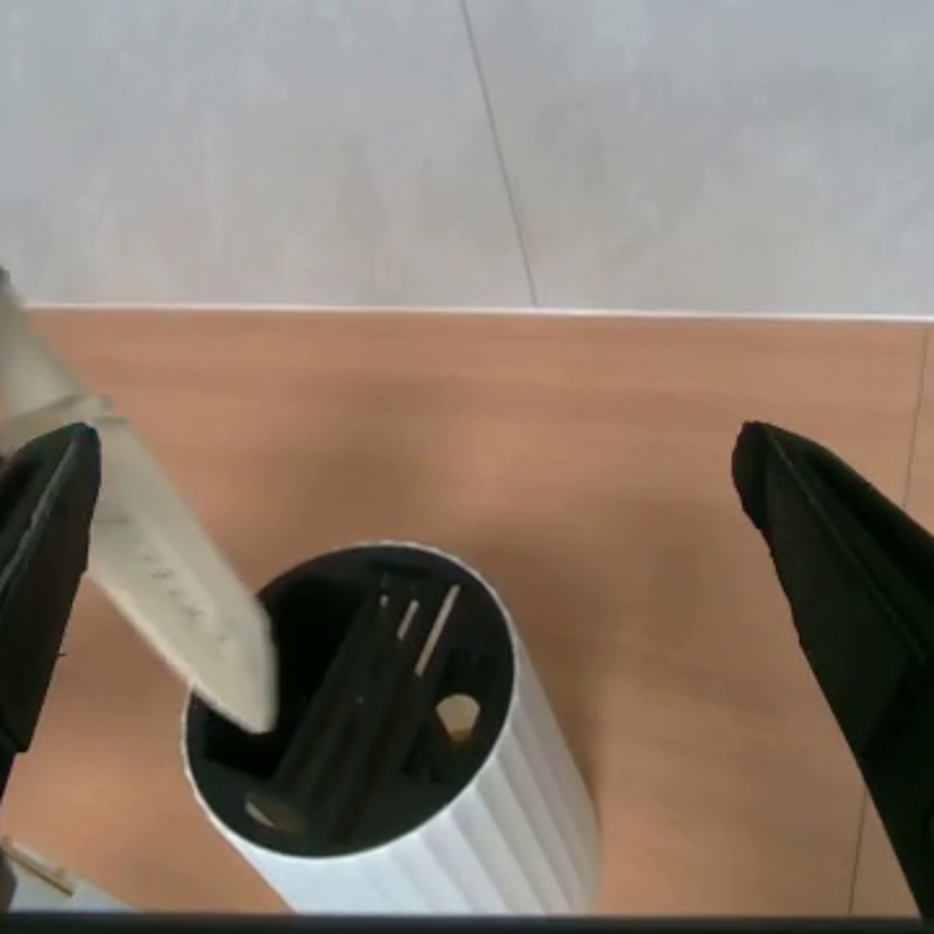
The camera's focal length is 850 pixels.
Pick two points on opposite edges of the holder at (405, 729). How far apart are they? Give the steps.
True size ≈ 16.2 cm
Opposite edges: (182, 729), (559, 729)
Apparent size = 559 - 182 = 377 px
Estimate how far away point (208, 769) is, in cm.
34.0
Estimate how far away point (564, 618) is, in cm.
54.4
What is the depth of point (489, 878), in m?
0.34
